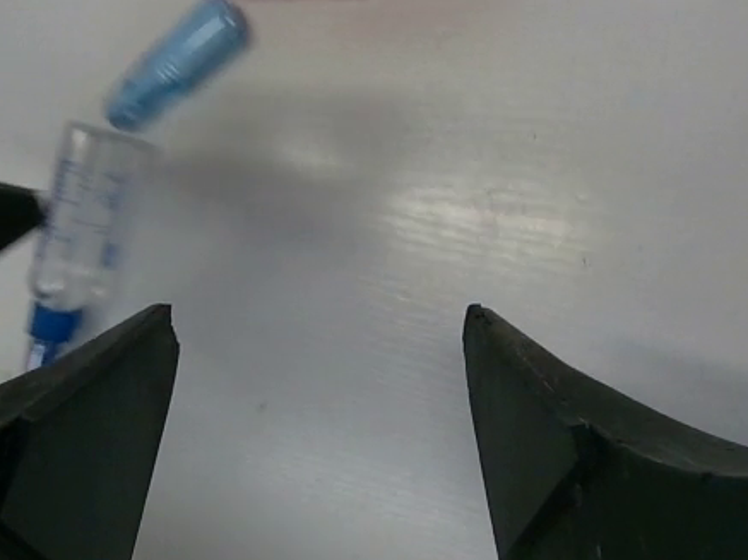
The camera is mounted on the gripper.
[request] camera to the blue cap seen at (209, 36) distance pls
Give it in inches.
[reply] 12.1 in
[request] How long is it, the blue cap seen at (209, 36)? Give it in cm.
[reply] 8.5 cm
